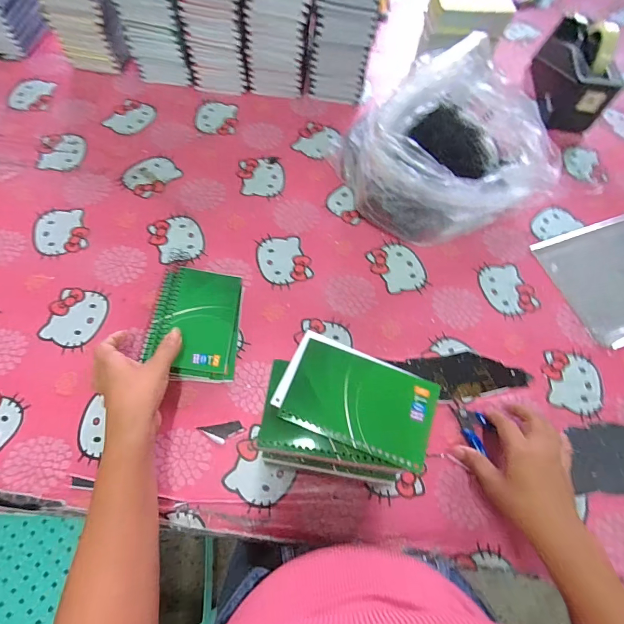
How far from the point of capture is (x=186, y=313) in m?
0.45

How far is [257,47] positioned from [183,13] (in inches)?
4.60

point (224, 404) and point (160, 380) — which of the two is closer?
point (160, 380)

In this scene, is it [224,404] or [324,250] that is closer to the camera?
[224,404]

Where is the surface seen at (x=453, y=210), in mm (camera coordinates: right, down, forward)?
(192, -139, 503)

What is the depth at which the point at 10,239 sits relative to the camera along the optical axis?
519 millimetres

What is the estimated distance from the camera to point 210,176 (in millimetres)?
585

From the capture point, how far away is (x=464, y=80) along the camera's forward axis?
551 millimetres

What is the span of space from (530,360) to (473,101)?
423 millimetres

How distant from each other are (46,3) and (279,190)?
1.516 feet

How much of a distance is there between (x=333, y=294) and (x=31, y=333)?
38.8cm

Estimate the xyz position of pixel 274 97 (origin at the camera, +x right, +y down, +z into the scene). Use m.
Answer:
(-0.068, -0.388, 0.668)

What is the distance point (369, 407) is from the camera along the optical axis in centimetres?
33.2

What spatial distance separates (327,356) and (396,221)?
0.25 meters

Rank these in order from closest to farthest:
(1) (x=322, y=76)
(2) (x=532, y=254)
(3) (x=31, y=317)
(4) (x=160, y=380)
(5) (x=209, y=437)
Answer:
(4) (x=160, y=380) < (5) (x=209, y=437) < (3) (x=31, y=317) < (2) (x=532, y=254) < (1) (x=322, y=76)

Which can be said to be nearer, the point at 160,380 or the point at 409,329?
the point at 160,380

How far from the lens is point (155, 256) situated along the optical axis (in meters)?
0.52

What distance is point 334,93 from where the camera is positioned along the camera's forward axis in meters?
0.67

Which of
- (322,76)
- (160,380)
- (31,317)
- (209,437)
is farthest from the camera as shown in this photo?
(322,76)

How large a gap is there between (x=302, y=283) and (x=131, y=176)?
32.7 centimetres

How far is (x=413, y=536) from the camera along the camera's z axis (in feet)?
1.27

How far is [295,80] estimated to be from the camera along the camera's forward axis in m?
0.63

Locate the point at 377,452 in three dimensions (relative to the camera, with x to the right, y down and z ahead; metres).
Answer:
(0.056, 0.119, 0.315)
